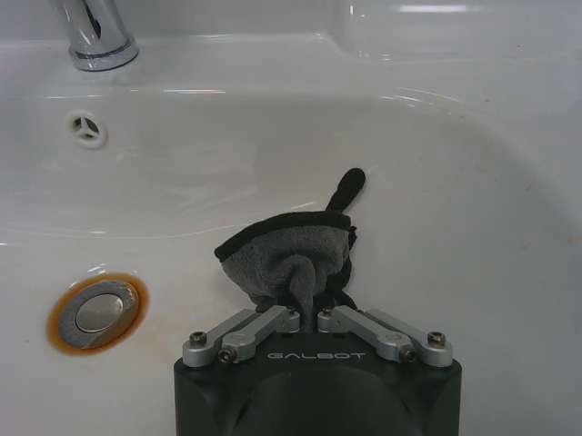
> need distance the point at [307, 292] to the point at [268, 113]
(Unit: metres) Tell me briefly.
The distance separating the point at [307, 292] and the point at [268, 113] is roughly 0.127 m.
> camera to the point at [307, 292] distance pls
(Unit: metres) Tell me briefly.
Relative to the camera, the point at [307, 292] sits at a depth of 0.177 m.
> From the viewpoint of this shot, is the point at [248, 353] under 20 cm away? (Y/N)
Y
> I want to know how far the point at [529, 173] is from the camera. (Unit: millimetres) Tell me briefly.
The estimated depth of the point at [529, 173] from the camera is 168 mm.
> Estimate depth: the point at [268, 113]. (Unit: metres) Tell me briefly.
From where the picture was taken, the point at [268, 113] is about 0.240 m away.
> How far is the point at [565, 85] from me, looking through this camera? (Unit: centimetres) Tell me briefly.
The distance between the lens and the point at [565, 85] is 21.3 cm.
